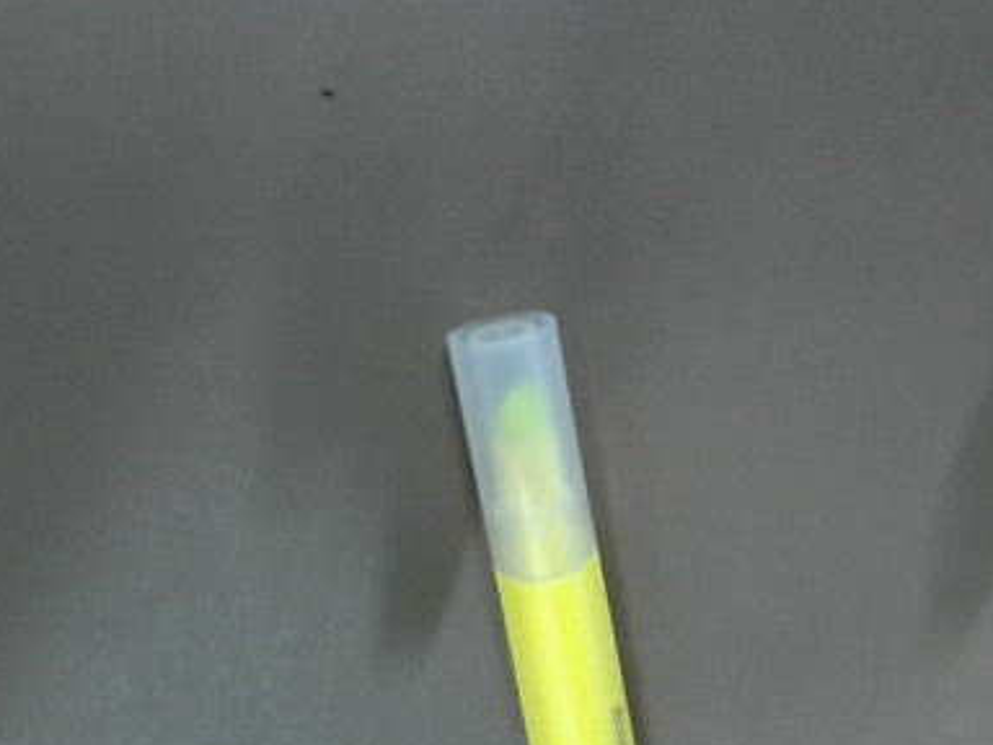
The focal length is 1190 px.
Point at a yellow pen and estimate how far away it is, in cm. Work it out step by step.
Pixel: (505, 358)
Edge pixels: (503, 602), (603, 583)
Size in pixels = √((603 - 503)² + (602 - 583)²) = 102 px
Real size ≈ 1.5 cm
Depth = focal length · real size / size in pixels = 1190 · 1.5 / 102 = 17.5 cm
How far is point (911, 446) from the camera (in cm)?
18.2
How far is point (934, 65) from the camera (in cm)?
17.3
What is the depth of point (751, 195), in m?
0.175
